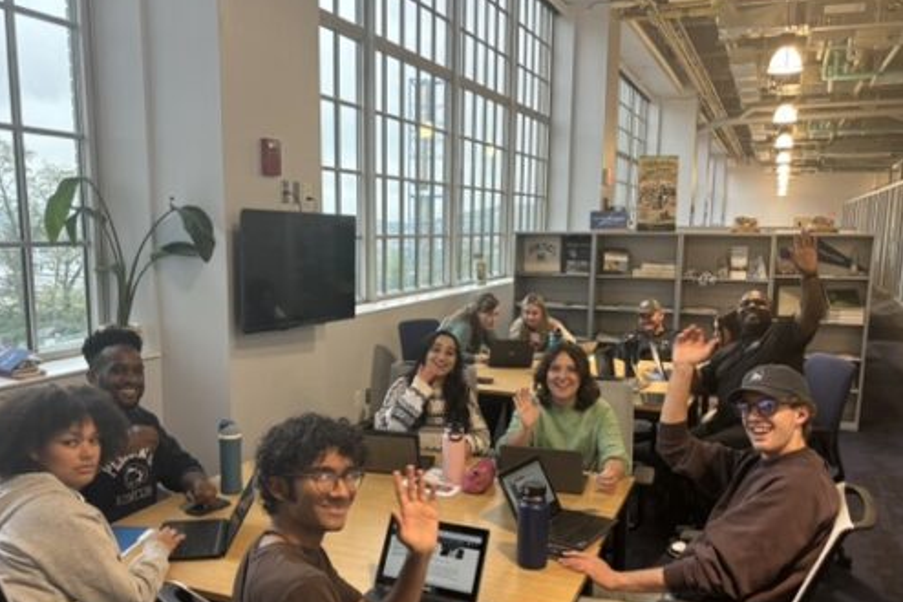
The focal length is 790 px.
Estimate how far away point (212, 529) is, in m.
2.223
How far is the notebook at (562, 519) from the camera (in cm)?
232.4
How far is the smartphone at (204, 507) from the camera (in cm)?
249.6
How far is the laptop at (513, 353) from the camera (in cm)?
500.4
